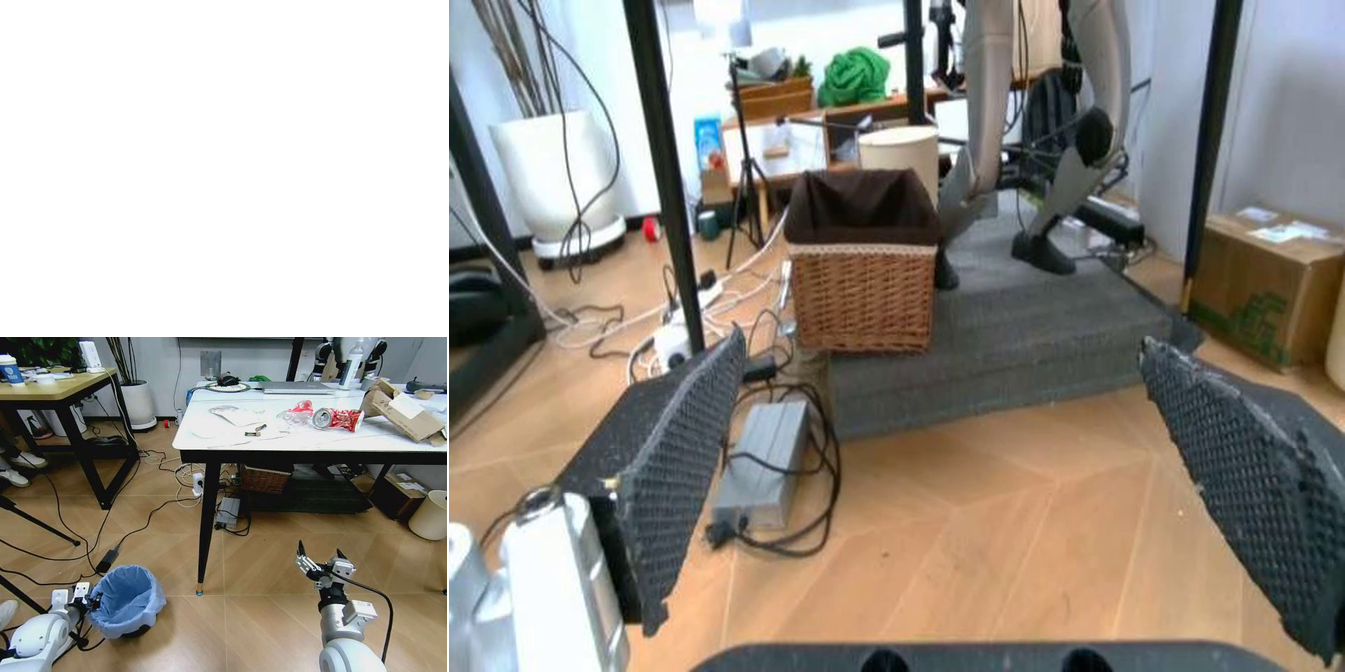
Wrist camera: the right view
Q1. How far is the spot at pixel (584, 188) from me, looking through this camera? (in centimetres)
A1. approximately 204.6cm

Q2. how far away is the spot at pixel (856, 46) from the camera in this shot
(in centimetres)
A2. approximately 242.2cm

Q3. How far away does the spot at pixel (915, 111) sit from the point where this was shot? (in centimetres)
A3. approximately 184.1cm

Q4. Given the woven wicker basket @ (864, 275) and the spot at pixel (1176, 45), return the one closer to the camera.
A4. the woven wicker basket @ (864, 275)

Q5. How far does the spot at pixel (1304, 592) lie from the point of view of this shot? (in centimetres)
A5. approximately 8.2cm

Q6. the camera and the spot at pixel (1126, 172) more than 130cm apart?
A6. yes

